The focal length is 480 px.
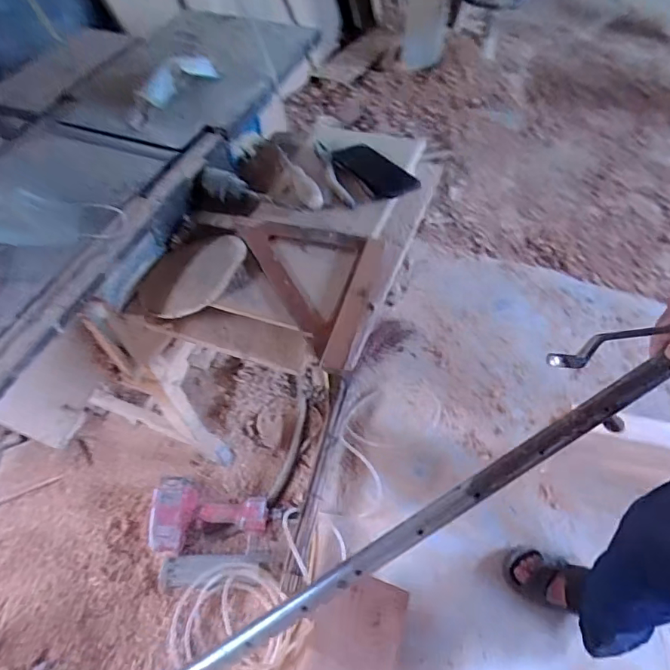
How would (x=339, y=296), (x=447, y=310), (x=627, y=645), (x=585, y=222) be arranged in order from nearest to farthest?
(x=339, y=296) < (x=627, y=645) < (x=447, y=310) < (x=585, y=222)

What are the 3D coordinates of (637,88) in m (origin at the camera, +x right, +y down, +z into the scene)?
(1.334, -1.087, 2.134)

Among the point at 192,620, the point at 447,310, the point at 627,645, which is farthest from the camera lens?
the point at 447,310

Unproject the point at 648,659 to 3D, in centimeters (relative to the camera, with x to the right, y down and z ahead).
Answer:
(61.1, 63.1, 94.2)

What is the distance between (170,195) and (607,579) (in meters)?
0.915

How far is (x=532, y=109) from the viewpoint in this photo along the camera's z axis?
1.970m

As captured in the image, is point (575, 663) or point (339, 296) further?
point (575, 663)

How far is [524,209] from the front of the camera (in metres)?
1.814

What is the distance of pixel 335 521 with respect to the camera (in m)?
1.138

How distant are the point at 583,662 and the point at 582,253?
123.5cm

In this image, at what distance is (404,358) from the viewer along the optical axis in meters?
1.384

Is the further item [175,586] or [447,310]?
[447,310]

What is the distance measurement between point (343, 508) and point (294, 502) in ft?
0.393

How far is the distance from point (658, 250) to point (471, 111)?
857 millimetres

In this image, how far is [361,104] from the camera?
193.7 centimetres

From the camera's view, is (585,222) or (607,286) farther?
(585,222)

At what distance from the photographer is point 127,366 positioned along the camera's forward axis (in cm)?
78.5

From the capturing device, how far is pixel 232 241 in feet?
2.386

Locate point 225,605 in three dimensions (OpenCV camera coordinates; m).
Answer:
(-0.225, 0.558, 0.998)

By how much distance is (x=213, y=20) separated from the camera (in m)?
1.000

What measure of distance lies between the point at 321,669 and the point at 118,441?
0.822m

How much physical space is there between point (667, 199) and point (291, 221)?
176.2cm

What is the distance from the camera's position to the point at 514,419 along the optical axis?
1284mm
